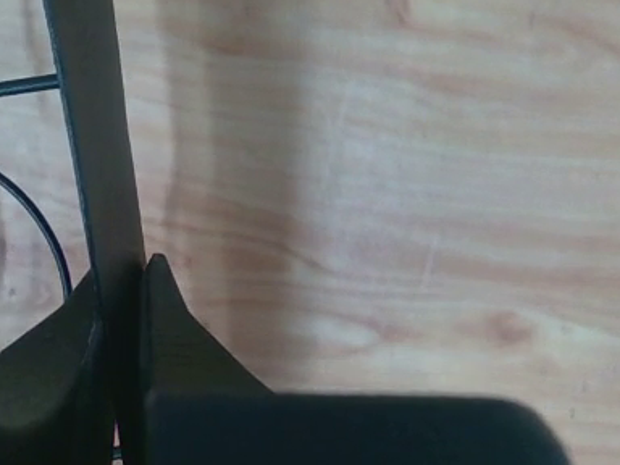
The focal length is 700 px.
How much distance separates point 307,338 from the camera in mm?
184

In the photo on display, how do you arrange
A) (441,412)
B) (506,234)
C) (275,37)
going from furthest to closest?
(506,234) > (275,37) > (441,412)

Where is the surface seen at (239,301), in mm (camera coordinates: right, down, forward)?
(-18, 17, 179)

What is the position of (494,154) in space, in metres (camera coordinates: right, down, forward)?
(0.041, -0.018, 0.171)

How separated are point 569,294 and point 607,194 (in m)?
0.03

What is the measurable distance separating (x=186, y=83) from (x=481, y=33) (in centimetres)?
6.6

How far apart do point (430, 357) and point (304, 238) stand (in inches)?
1.77

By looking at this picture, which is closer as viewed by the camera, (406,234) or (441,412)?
(441,412)

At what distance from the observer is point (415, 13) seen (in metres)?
0.16

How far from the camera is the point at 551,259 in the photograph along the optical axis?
18.1 centimetres

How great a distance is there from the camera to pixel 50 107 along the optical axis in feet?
0.52

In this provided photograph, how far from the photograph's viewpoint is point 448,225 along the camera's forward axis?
0.577 feet

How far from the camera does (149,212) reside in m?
0.17

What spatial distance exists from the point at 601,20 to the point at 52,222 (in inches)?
5.28

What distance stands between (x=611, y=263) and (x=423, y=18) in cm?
7.4

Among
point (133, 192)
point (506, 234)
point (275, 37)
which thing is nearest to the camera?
point (133, 192)

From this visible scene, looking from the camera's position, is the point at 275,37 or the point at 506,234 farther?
the point at 506,234

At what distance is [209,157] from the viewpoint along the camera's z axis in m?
0.17

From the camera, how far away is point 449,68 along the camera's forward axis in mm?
163

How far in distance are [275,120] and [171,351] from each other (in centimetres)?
8.5

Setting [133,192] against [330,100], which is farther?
[330,100]

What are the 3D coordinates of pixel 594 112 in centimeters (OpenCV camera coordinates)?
(6.2, -2.7, 16.9)

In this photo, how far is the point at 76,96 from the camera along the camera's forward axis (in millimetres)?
107
